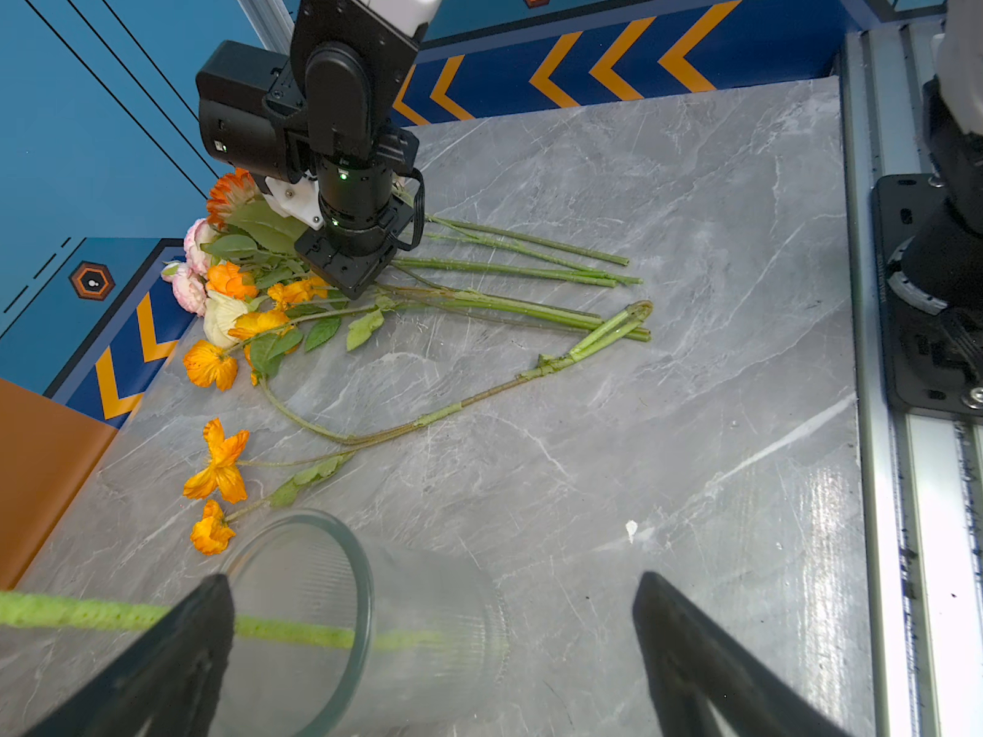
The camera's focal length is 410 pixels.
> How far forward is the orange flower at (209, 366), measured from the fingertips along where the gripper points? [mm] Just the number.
349
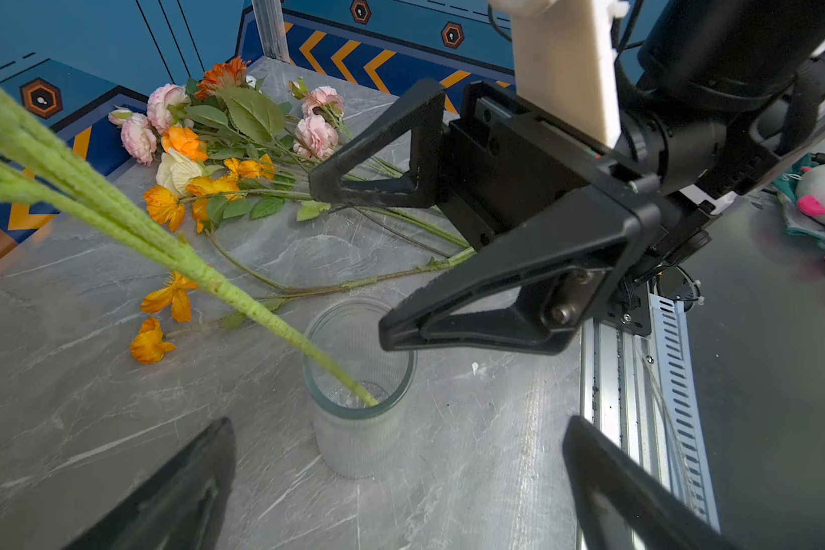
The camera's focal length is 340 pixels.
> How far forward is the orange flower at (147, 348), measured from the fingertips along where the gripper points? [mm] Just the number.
213
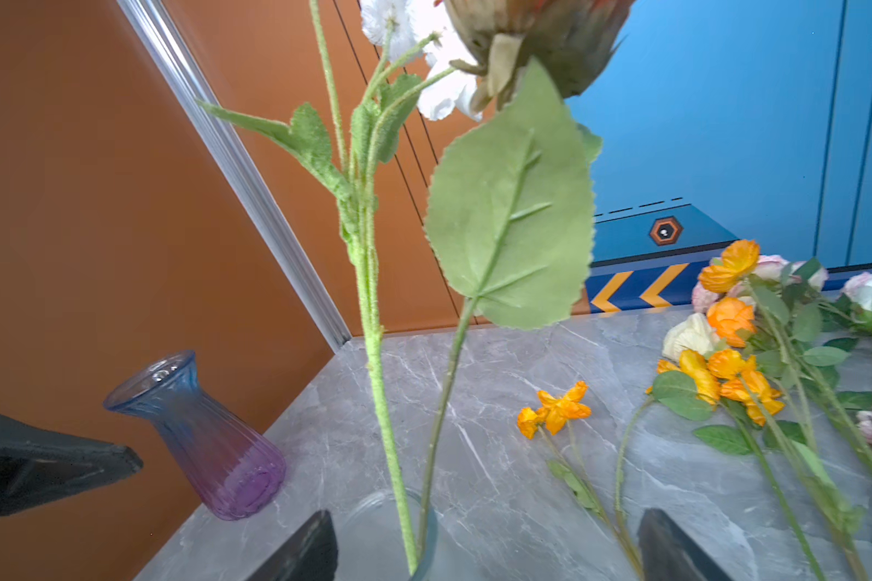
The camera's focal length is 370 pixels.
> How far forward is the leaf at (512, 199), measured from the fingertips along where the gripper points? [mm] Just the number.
77
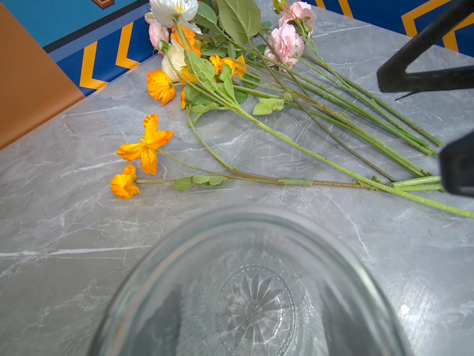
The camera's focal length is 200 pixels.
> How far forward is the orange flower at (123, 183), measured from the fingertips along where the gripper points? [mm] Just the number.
174
